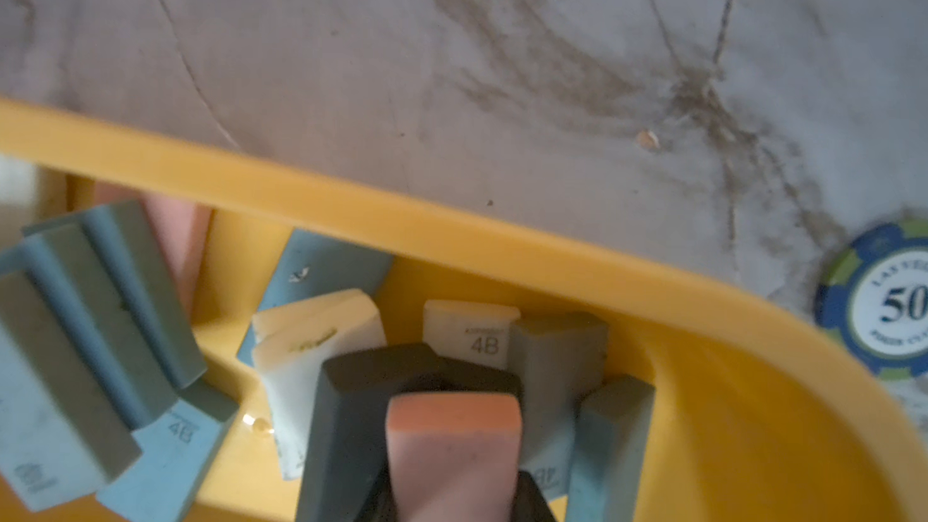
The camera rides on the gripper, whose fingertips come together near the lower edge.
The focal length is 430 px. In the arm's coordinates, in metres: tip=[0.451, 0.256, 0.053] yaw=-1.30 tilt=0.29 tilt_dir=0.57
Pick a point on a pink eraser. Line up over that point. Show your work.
Pink eraser: at (452, 488)
Going straight down, the gripper lands at: (458, 497)
Offset right in the picture ≈ 0.000 m
Offset up in the picture ≈ 0.010 m
Picture right, in the arm's axes = (cos(yaw), sin(yaw)) = (cos(-1.30), sin(-1.30)) = (0.267, -0.964)
Picture up, in the arm's axes = (-sin(yaw), cos(yaw)) = (0.964, 0.267)
Move = offset right × picture right + offset up × picture up = 0.000 × (0.267, -0.964) + 0.010 × (0.964, 0.267) = (0.010, 0.003) m
Target = tip + move = (0.451, 0.256) + (0.010, 0.003) = (0.461, 0.259) m
Distance to move = √(0.010² + 0.003²) = 0.010 m
Lined up before moving (within 0.02 m)? 0.010 < 0.02, so yes
